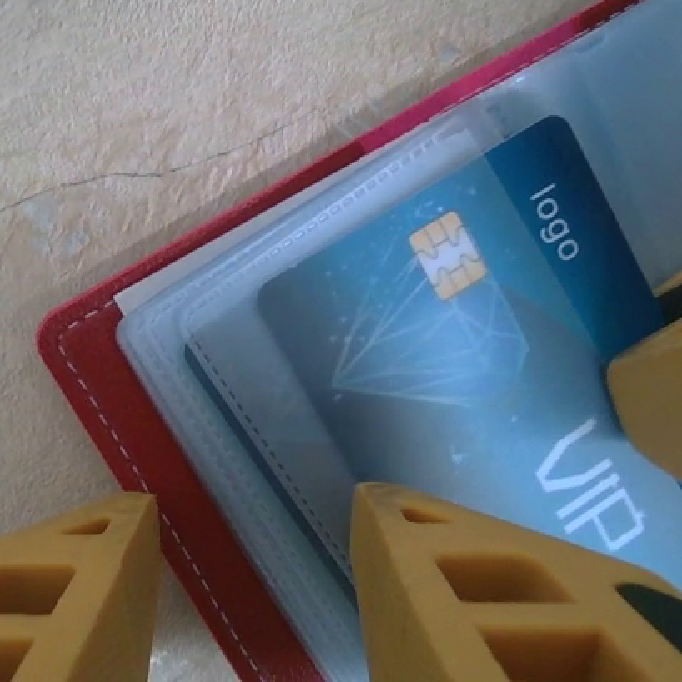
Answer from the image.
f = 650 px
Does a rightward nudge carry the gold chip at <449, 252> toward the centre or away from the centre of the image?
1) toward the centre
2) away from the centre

2) away from the centre

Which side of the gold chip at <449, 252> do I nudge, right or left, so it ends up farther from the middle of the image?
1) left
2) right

1) left

